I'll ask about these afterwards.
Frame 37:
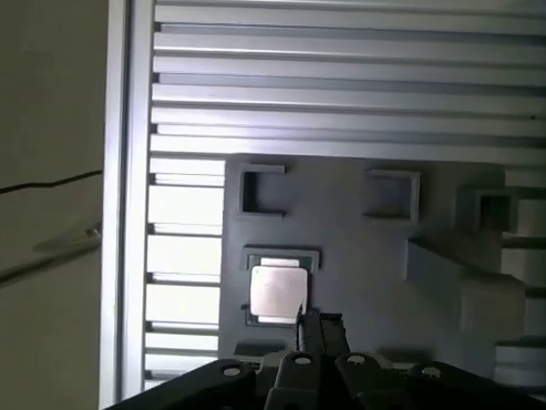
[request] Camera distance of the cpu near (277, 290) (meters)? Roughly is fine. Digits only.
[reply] 0.33
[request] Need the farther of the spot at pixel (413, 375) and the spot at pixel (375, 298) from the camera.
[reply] spot at pixel (375, 298)
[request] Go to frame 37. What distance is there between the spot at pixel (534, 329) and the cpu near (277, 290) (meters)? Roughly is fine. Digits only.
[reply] 0.21
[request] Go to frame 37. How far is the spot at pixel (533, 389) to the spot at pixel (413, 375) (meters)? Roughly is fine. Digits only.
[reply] 0.30
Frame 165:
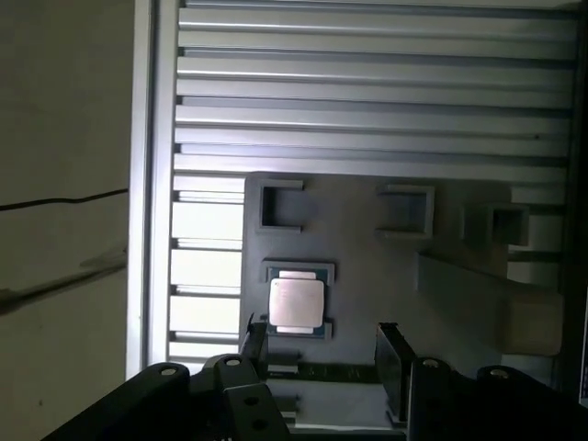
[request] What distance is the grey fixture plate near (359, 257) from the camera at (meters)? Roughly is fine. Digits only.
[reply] 0.30
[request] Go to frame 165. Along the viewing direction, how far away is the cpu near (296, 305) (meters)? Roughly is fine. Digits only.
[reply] 0.28
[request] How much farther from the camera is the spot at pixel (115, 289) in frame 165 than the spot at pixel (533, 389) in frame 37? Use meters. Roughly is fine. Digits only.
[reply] 0.80
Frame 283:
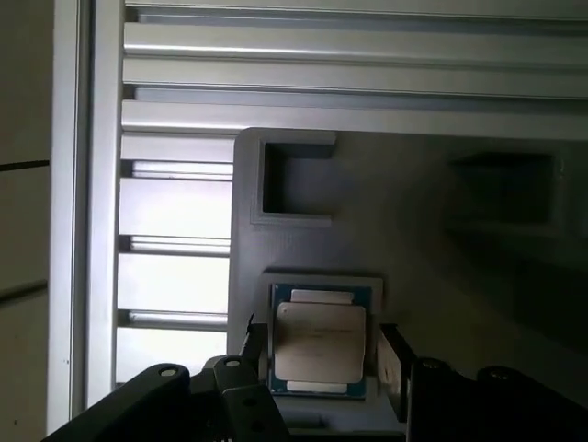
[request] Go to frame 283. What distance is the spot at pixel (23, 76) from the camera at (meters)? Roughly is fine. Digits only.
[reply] 1.01
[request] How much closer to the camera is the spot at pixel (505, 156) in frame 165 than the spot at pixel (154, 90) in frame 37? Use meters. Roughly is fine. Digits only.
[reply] 0.05
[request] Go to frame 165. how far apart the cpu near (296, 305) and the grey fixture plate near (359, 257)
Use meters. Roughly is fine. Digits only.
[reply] 0.06
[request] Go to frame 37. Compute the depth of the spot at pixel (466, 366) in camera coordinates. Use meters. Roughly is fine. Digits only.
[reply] 0.34
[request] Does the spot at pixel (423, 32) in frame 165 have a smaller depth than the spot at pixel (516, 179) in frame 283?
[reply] no
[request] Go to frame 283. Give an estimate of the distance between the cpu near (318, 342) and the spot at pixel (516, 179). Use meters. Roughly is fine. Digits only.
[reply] 0.12
